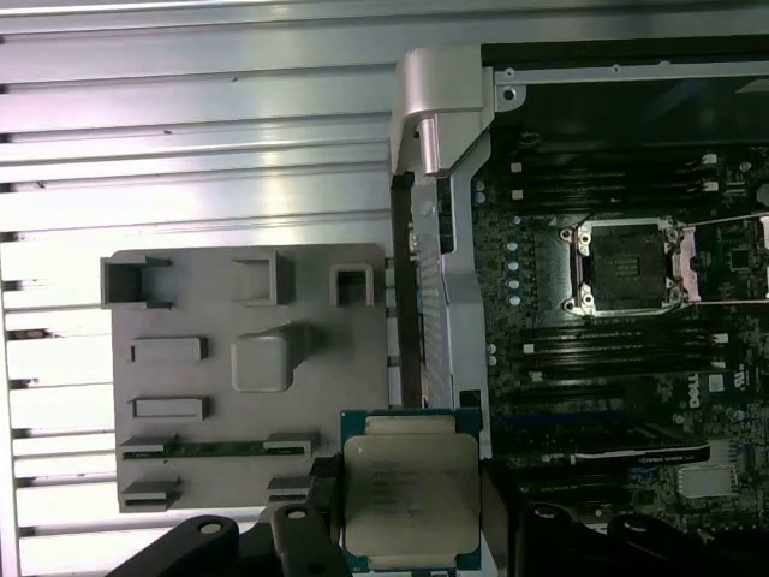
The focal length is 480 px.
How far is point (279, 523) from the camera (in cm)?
10.2
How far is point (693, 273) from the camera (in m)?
0.357
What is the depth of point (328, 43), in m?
0.384
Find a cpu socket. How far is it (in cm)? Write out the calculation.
Pixel: (620, 257)
Edge pixels: (571, 269), (670, 265)
Span in pixels = √((670 − 571)² + (269 − 265)²) = 99 px
Real span ≈ 7.9 cm
Depth = focal length × real span ÷ span in pixels = 480 × 7.9 ÷ 99 = 38.3 cm
